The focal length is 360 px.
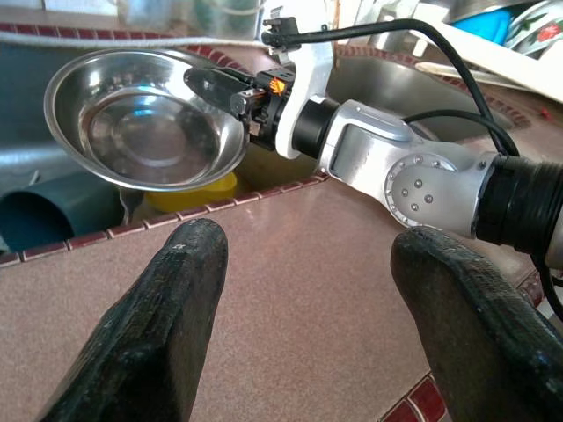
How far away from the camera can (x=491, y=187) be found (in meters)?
0.209

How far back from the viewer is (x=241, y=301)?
173 mm

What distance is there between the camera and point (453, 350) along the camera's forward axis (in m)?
0.071

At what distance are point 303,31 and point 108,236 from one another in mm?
177

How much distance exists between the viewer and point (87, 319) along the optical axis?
0.148m

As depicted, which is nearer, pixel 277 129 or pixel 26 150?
pixel 277 129

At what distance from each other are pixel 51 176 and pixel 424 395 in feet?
1.511

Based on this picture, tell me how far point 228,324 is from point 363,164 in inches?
6.05

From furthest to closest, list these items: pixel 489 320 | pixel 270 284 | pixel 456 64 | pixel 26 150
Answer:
pixel 26 150 → pixel 456 64 → pixel 270 284 → pixel 489 320

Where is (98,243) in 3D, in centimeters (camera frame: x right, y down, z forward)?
(-9.4, 1.8, 18.0)

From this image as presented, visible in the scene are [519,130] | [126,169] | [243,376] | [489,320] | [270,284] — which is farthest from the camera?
[519,130]

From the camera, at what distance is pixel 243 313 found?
0.169m

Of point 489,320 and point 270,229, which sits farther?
point 270,229

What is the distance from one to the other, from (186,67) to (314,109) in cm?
12.3

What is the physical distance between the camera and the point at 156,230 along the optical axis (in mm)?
197

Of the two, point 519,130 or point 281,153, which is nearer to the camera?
point 281,153

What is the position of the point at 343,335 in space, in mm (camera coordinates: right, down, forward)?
(29, 62, 173)

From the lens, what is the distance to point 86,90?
27.4 centimetres

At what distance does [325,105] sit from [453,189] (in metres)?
0.111

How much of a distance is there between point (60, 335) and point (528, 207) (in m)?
0.238

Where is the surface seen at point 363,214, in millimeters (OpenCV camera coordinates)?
(58, 4, 254)

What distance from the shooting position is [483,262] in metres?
0.076

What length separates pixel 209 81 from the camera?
0.941ft
